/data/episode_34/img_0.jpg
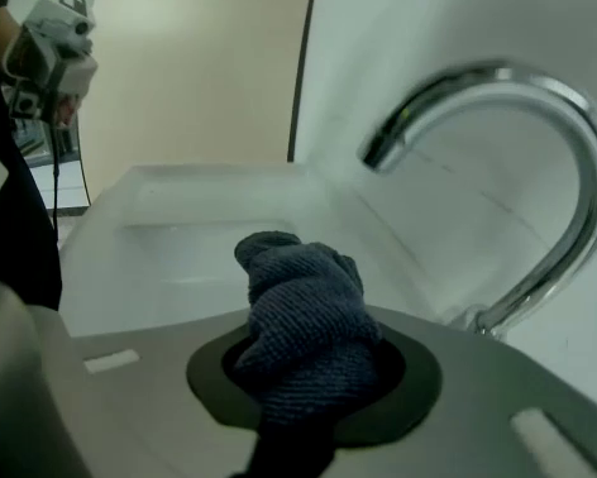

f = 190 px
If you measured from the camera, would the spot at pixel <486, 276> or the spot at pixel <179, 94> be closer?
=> the spot at pixel <486, 276>
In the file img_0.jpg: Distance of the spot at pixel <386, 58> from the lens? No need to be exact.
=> about 21 centimetres
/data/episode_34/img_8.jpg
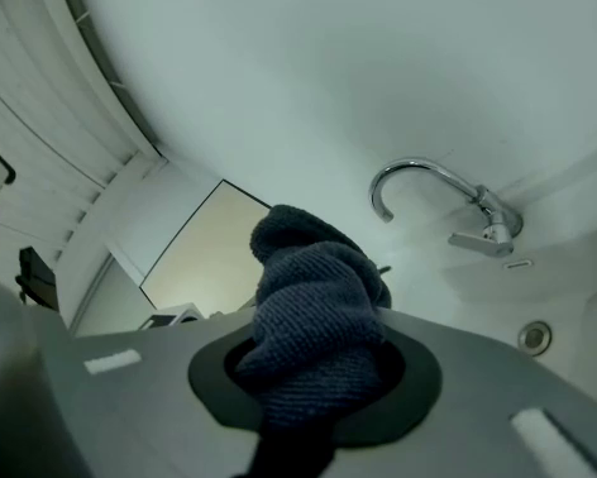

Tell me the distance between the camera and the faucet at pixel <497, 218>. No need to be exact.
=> about 21 centimetres
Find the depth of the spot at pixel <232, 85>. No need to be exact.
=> about 42 centimetres
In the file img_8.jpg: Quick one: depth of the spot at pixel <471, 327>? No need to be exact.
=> about 32 centimetres
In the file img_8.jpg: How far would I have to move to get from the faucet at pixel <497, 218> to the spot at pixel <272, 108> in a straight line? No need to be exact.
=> about 54 centimetres
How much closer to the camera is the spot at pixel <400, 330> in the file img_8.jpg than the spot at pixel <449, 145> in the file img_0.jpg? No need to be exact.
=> 9 centimetres
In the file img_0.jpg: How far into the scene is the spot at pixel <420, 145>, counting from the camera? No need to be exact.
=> about 20 centimetres
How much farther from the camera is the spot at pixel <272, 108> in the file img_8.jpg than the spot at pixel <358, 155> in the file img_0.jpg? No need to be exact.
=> 8 centimetres
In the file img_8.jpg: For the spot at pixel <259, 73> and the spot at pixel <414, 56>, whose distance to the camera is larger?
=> the spot at pixel <259, 73>
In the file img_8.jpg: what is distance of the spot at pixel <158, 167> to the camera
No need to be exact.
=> about 165 centimetres
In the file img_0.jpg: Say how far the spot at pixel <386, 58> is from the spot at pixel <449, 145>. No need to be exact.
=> about 21 centimetres
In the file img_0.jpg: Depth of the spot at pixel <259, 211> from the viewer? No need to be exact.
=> about 37 centimetres
